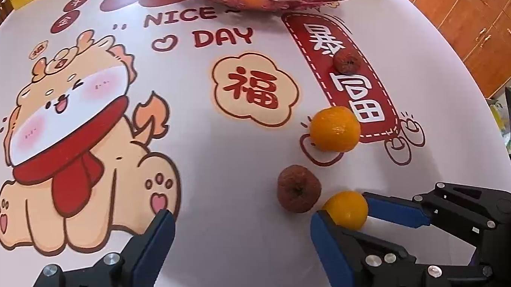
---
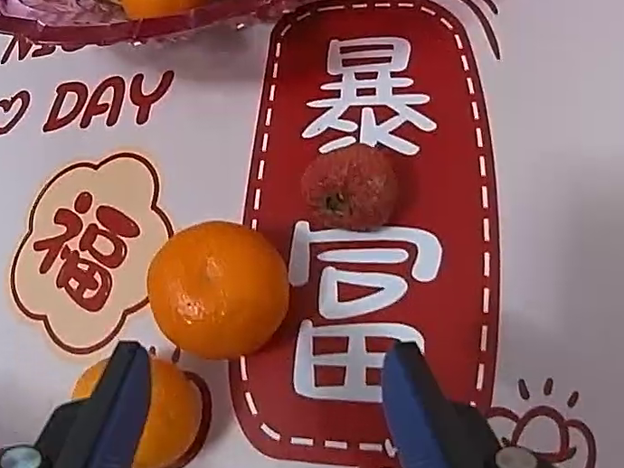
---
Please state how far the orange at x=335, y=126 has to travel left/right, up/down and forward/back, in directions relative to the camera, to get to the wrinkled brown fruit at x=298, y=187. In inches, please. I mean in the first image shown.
1.3 inches left, 1.6 inches down, 0.5 inches back
